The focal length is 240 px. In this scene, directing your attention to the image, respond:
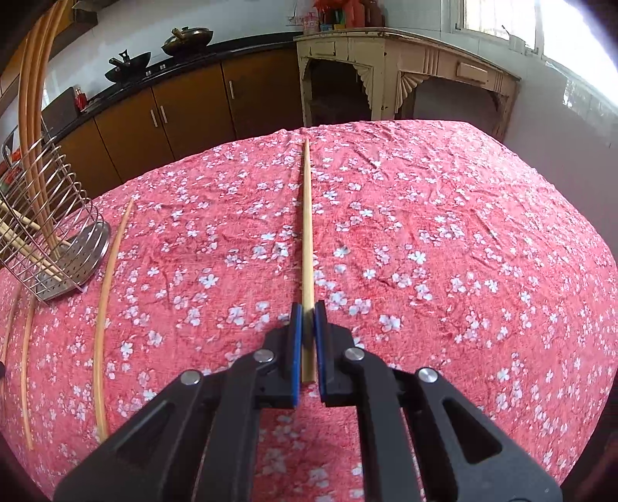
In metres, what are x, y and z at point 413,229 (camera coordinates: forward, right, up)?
(0.171, 0.082, 0.017)

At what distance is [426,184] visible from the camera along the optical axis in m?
0.215

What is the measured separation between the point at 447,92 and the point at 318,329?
1527mm

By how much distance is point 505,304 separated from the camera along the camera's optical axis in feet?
0.399

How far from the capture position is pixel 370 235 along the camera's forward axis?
0.555 feet

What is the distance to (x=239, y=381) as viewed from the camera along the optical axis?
65mm

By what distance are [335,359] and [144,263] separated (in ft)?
0.549

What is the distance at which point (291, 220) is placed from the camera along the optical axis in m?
0.183

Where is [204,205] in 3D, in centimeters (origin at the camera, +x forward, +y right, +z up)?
(20.2, -9.5, 4.3)

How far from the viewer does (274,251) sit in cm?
16.3

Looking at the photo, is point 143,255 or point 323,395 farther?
point 143,255

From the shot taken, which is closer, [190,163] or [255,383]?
[255,383]

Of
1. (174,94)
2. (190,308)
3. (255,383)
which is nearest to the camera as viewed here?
(255,383)

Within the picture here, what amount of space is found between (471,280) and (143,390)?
224 millimetres

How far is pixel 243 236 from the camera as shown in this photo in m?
0.173

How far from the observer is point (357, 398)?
6.6cm

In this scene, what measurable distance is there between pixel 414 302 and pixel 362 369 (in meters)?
0.076

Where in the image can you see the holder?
(89, 247)

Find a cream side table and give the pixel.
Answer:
(386, 66)
